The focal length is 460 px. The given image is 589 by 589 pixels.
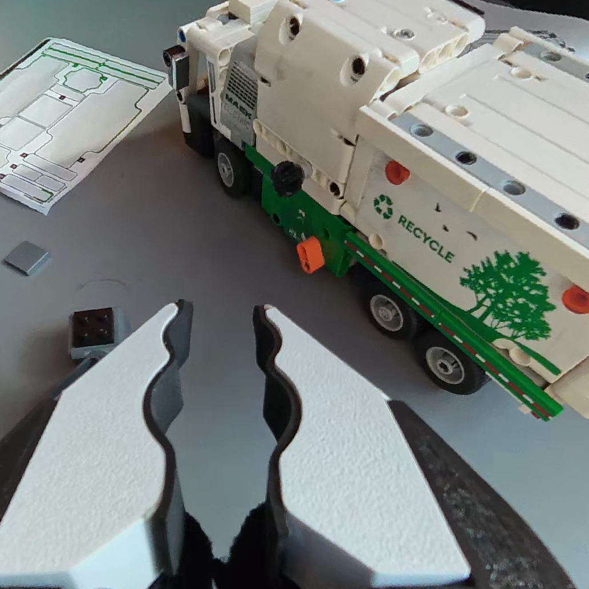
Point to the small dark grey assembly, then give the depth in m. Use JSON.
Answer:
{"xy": [96, 331], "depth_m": 0.177}

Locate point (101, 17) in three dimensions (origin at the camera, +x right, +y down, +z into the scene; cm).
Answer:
(-15.3, -20.9, 36.7)

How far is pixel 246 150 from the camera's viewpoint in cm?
22.7

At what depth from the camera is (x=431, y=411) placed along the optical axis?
0.20 m

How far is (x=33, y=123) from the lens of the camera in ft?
0.94

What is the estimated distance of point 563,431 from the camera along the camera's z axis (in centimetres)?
19.8

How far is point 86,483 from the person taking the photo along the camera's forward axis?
0.224ft

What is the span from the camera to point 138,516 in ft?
0.21

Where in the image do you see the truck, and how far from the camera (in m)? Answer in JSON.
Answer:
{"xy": [481, 189], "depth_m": 0.140}

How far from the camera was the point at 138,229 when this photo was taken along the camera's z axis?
0.796 ft

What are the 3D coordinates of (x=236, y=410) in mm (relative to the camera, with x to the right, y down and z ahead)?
(-26, 50, 187)

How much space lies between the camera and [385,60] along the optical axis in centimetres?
16.3
